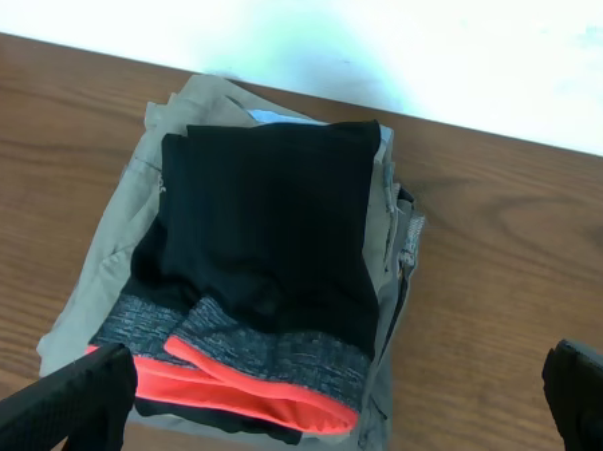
In tool terms, how much left/right and up/down until the tool tip points at the black cloth located at [233, 423] in cm?
=> left: 7.5; down: 19.3
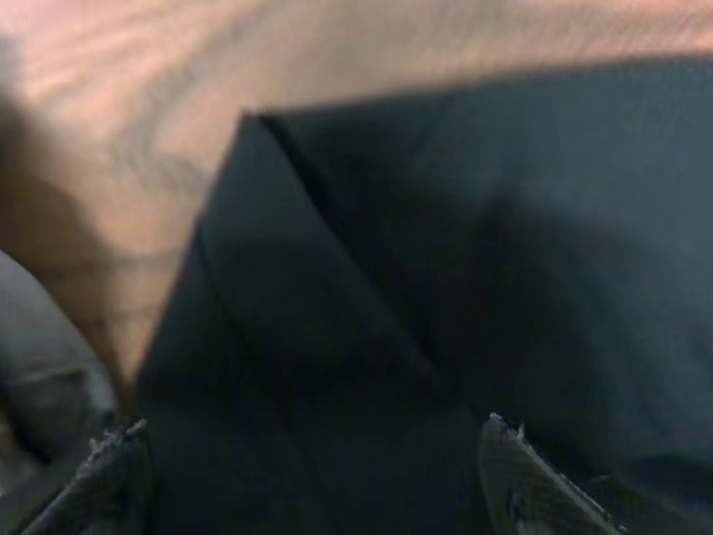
In tool terms, how much left/right and up/down until the tool tip points at the black cloth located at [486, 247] in cm?
=> right: 4.3; up: 2.3
